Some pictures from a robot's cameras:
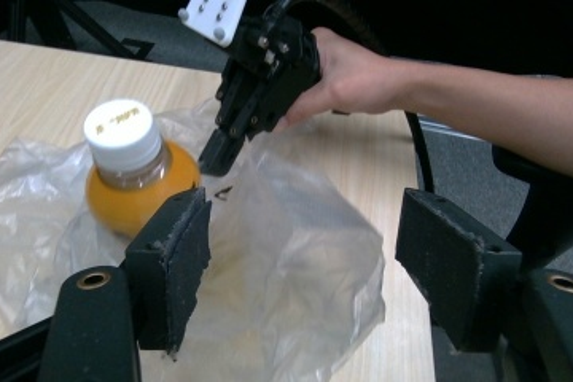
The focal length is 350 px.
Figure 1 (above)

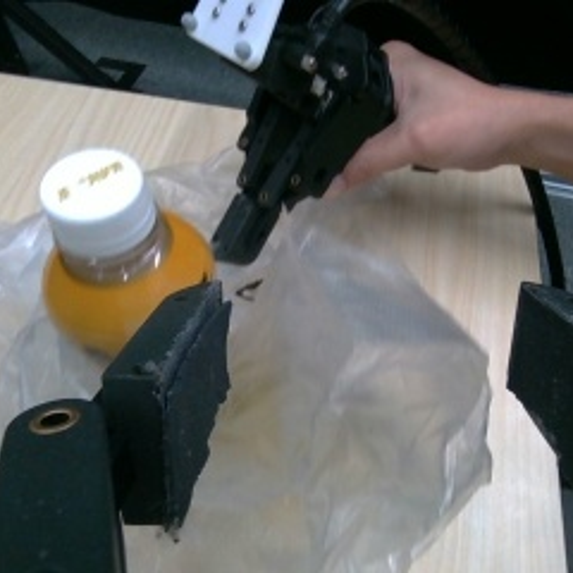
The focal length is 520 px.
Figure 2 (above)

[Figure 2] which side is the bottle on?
left

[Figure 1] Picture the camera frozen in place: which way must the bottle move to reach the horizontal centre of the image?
right

